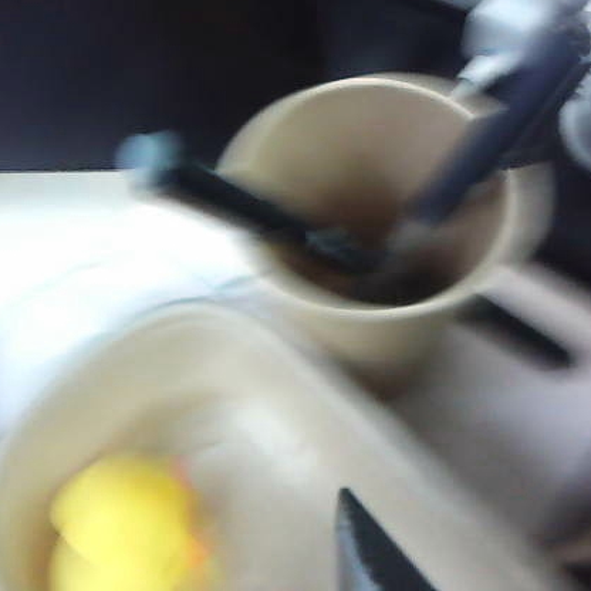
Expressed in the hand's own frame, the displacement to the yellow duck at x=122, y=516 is 1.7 cm to the left, 7.5 cm down and 5.1 cm forward.
